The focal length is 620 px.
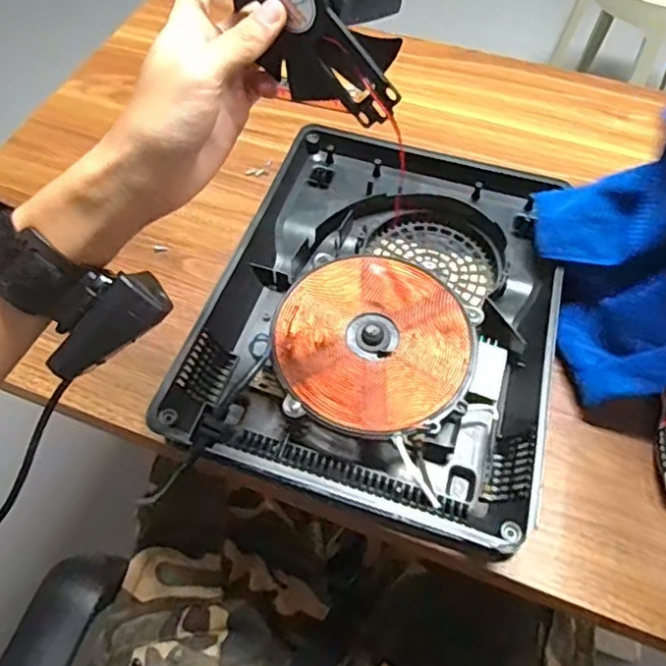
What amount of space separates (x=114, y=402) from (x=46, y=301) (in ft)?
0.705

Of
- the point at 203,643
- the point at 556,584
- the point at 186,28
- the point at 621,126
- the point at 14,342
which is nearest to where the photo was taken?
the point at 186,28

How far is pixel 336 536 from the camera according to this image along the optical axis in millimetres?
654

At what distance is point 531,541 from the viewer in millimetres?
471

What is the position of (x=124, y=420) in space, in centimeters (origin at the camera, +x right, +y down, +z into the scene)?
(-17.0, 6.9, 51.5)

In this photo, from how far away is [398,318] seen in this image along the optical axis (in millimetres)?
497

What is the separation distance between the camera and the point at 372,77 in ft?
0.992

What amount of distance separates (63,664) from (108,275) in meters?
0.338

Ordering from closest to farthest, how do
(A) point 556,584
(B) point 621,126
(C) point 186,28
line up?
(C) point 186,28
(A) point 556,584
(B) point 621,126

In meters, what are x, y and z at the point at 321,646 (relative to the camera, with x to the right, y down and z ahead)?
(-0.011, 0.280, 0.613)

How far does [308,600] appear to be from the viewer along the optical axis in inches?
24.59

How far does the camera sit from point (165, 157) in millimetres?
296

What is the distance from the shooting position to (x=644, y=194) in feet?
1.528

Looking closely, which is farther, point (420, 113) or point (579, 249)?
point (420, 113)

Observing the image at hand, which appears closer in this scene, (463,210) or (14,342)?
(14,342)

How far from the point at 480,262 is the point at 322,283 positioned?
15.9 cm

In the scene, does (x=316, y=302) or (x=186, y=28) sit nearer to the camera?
(x=186, y=28)

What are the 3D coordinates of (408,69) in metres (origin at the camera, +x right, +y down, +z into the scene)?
(0.090, -0.314, 0.696)

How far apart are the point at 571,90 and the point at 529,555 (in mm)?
525

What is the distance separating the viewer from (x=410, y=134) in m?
0.681

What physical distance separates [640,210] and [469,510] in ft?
0.852

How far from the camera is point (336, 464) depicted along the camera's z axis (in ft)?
1.568

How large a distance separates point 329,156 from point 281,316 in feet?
0.650
